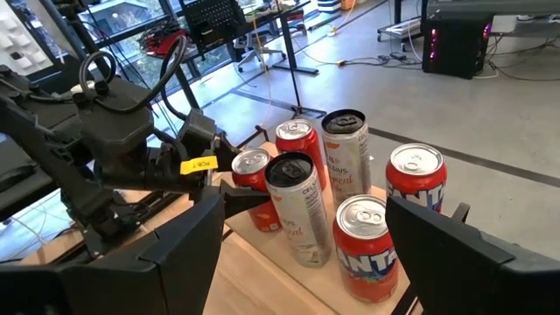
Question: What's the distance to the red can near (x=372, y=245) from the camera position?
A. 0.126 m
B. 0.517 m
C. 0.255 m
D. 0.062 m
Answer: C.

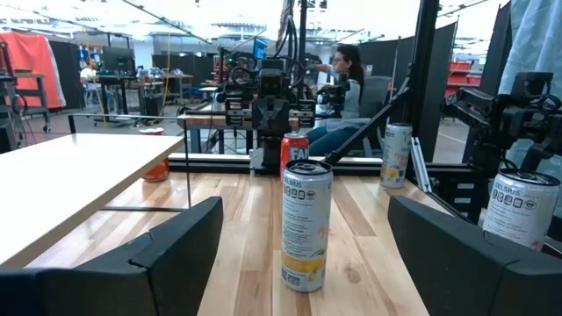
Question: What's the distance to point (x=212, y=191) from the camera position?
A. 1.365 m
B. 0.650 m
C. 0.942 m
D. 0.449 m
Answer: B.

